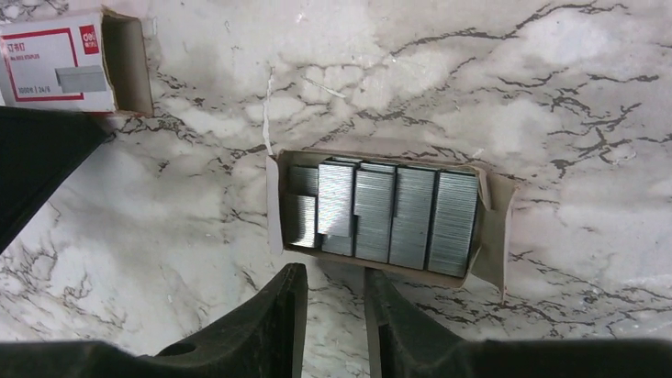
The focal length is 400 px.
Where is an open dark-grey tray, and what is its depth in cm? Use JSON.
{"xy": [384, 216], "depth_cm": 13.6}
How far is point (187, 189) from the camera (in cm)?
17.5
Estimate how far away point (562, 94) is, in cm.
11.4
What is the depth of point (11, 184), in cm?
14.2
